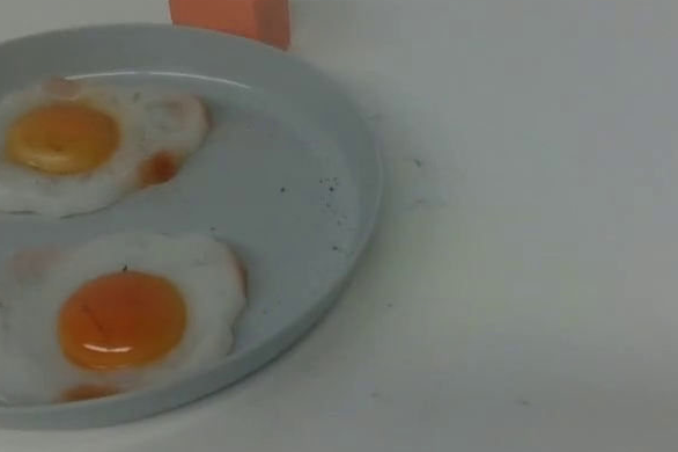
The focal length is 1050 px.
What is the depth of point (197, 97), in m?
0.386
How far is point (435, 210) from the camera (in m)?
0.354
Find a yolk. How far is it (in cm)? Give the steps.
Pixel: (122, 319)
Edges: (58, 329), (185, 310)
Apparent size = sqrt((185 - 58)**2 + (329 - 310)**2) = 128 px
True size ~ 3.6 cm
Distance from the camera = focal length * true size / apparent size = 1050 * 3.6 / 128 = 29.5 cm
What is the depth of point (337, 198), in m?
0.351
